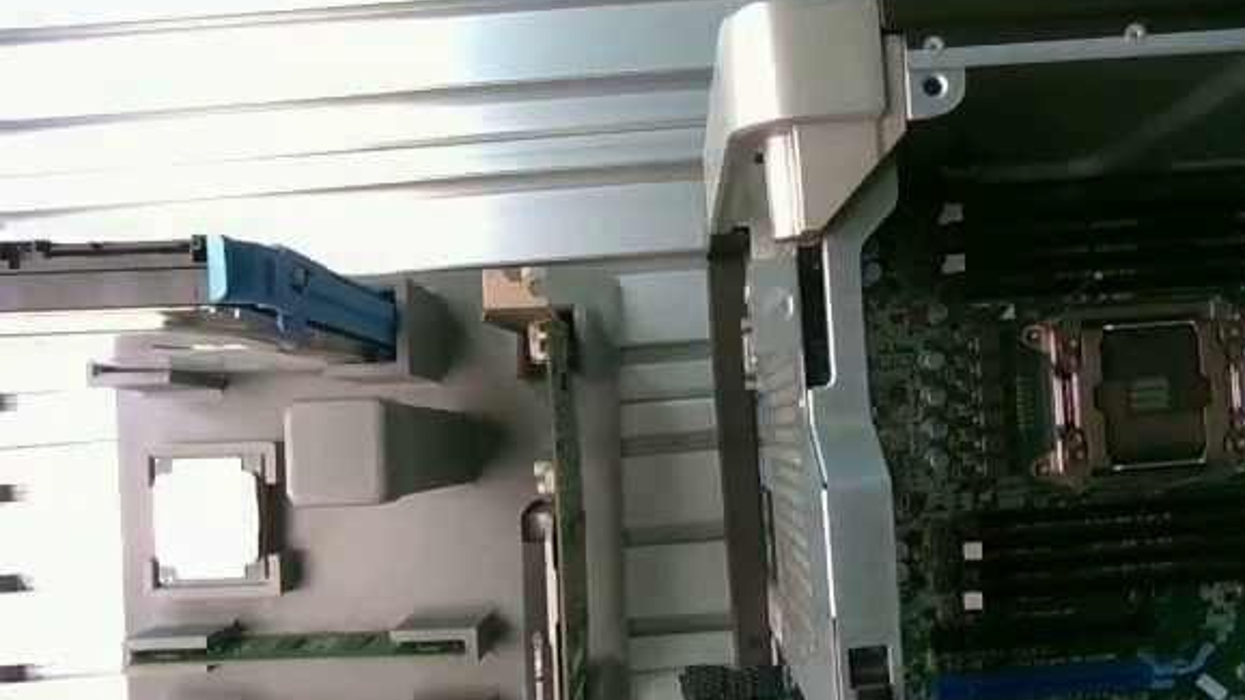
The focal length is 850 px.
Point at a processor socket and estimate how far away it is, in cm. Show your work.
Pixel: (1146, 380)
Edges: (1140, 307), (1152, 481)
Span in pixels = √((1152 - 1140)² + (481 - 307)²) = 174 px
True span ≈ 7.3 cm
Depth = focal length · true span / span in pixels = 850 · 7.3 / 174 = 35.7 cm
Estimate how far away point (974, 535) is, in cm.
34.5
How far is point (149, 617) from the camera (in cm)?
36.2
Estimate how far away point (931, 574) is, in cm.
35.5
